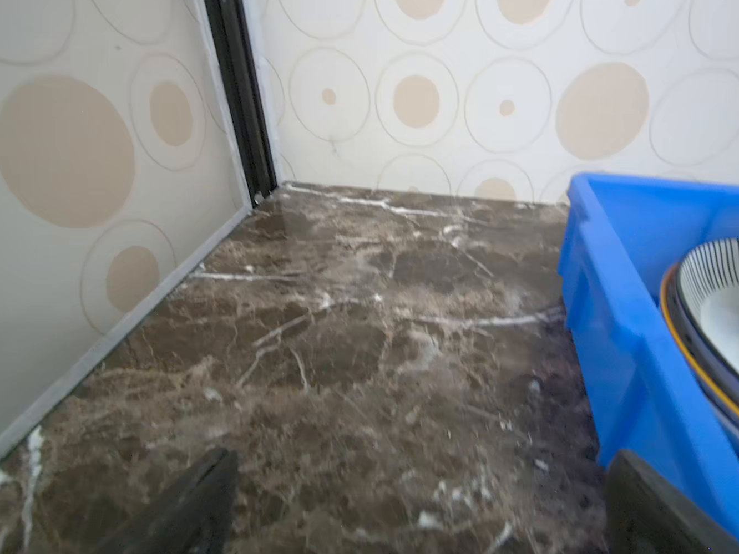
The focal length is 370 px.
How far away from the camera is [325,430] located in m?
0.23

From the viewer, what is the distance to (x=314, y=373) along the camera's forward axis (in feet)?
0.86

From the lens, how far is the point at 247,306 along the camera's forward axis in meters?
0.32

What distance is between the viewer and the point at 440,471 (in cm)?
20.3

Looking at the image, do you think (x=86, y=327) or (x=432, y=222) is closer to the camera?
(x=86, y=327)

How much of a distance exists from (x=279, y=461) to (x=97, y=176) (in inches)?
10.65

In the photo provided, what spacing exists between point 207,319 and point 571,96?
44.0 cm

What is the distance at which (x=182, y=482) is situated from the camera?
3.47 inches

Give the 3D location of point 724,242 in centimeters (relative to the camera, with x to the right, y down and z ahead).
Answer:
(25.4, -2.3, 23.3)

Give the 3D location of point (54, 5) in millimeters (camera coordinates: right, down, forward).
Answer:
(-222, -183, 293)

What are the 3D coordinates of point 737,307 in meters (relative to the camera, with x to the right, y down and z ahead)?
(0.243, 0.019, 0.217)

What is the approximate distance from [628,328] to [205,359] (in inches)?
10.15

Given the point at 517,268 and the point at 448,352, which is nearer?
the point at 448,352

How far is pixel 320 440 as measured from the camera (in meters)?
0.23

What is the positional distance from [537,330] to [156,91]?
405 mm

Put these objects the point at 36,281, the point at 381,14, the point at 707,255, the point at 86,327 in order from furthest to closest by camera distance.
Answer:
the point at 381,14, the point at 86,327, the point at 36,281, the point at 707,255

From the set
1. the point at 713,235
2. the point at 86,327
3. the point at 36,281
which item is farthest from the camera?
the point at 86,327

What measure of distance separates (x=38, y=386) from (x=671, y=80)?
645mm

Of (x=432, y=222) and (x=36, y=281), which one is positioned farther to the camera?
(x=432, y=222)

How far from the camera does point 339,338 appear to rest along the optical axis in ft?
0.94

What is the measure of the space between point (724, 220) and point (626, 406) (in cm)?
19.2

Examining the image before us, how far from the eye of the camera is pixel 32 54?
0.931 ft

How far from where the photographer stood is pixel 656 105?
389 millimetres
